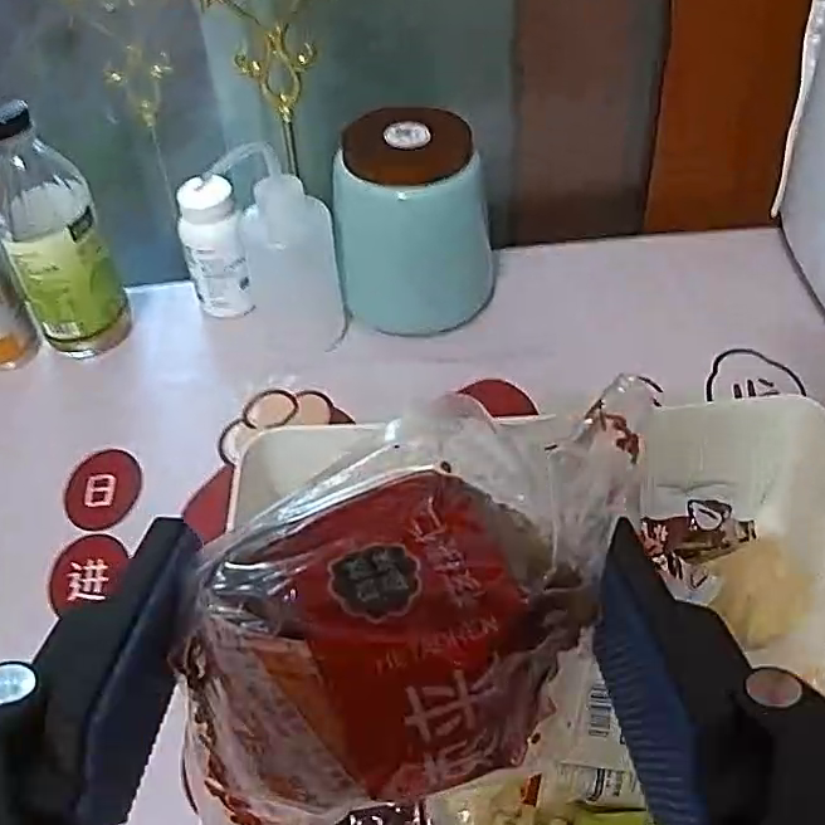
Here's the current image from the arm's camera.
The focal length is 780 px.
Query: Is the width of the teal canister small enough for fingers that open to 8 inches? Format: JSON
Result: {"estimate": true}
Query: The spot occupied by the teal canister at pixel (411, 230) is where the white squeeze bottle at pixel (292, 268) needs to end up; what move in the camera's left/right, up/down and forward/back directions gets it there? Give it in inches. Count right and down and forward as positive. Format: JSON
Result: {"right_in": 3.0, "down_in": -0.9, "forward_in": -0.5}
